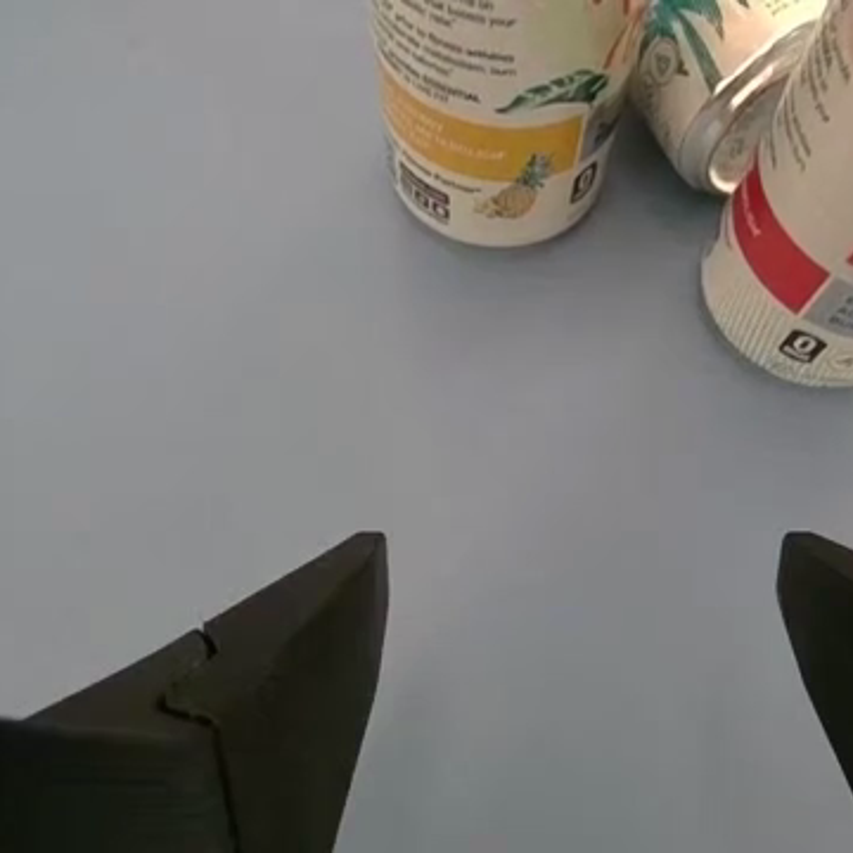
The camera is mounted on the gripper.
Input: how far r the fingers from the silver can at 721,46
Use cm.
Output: 12.5 cm
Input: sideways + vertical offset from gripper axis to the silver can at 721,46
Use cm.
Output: 3.5 cm right, 7.8 cm up
